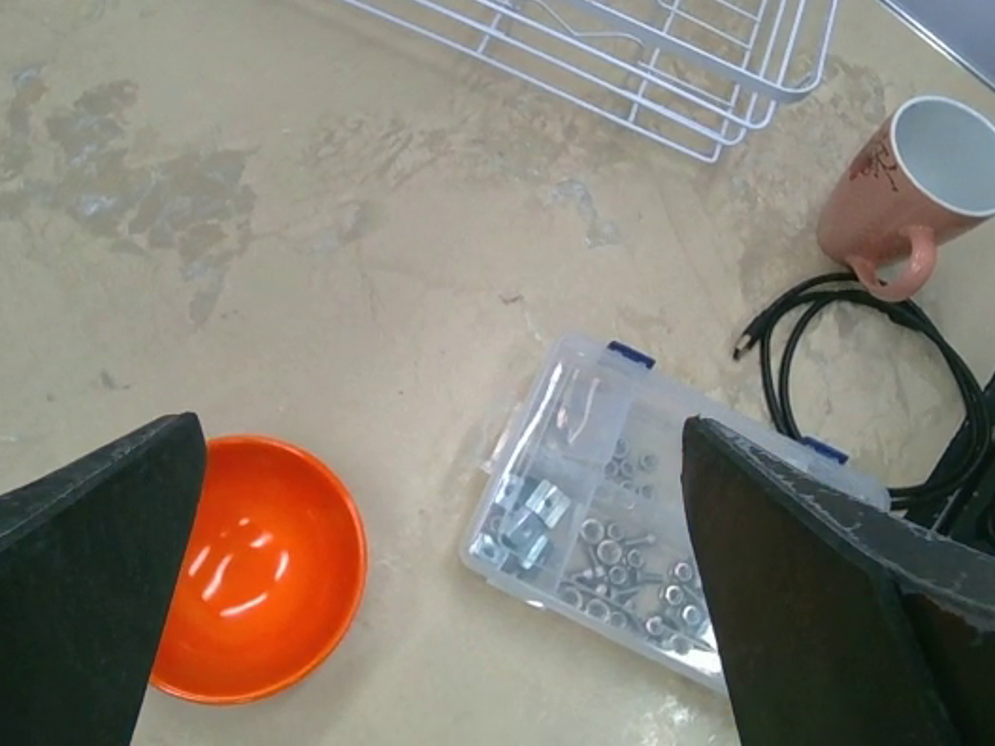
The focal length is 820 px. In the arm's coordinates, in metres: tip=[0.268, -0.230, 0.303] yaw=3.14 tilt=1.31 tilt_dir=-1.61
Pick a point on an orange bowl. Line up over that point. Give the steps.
Orange bowl: pixel (259, 567)
Where the gripper would land: (369, 608)
Error right in the image ≈ -0.054 m
Error up in the image ≈ 0.014 m
Image right, in the arm's axes = (cos(yaw), sin(yaw)) = (cos(3.14), sin(3.14)) = (-1.000, 0.002)
Image up, in the arm's axes = (-sin(yaw), cos(yaw)) = (-0.002, -1.000)
Move = error right · image right + error up · image up = -0.054 · (-1.000, 0.002) + 0.014 · (-0.002, -1.000) = (0.054, -0.014) m
New position = tip + move = (0.268, -0.230) + (0.054, -0.014) = (0.322, -0.244) m
Length of the move = √(0.054² + (-0.014)²) = 0.056 m
Already lined up (within 0.02 m)? 0.056 ≥ 0.02, so no
